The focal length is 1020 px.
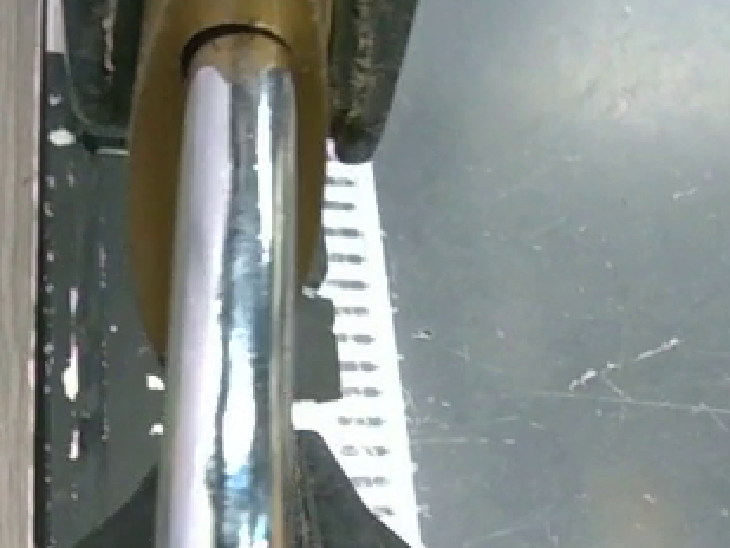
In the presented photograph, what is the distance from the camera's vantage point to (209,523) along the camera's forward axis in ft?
0.206

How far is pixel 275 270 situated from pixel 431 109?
1.239ft

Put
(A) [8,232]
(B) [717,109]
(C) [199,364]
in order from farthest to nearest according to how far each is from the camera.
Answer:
(B) [717,109] → (A) [8,232] → (C) [199,364]

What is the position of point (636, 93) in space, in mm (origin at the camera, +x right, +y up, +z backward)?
(121, 81, -481)

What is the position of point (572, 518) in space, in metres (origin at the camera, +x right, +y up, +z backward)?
(0.074, -0.089, -0.377)

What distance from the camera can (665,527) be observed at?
1.273ft

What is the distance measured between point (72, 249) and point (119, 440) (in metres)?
0.072

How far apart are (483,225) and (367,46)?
32.7 centimetres

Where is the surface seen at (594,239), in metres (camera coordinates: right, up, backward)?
(0.093, 0.014, -0.436)

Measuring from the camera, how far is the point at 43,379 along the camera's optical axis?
336 millimetres

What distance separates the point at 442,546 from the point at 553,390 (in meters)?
0.079

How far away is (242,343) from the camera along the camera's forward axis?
65 millimetres

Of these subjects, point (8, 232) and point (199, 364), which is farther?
point (8, 232)

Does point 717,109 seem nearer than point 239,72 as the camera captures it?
No

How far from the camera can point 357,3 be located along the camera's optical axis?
9.4 centimetres

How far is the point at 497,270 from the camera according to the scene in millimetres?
413

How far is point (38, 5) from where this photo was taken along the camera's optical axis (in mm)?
399

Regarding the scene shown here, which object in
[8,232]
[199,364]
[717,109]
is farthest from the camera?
[717,109]

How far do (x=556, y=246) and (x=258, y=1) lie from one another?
368 millimetres

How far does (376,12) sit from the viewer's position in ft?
0.310

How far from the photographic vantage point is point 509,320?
40.5 centimetres

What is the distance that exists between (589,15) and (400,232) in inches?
6.38

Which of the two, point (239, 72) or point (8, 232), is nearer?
point (239, 72)
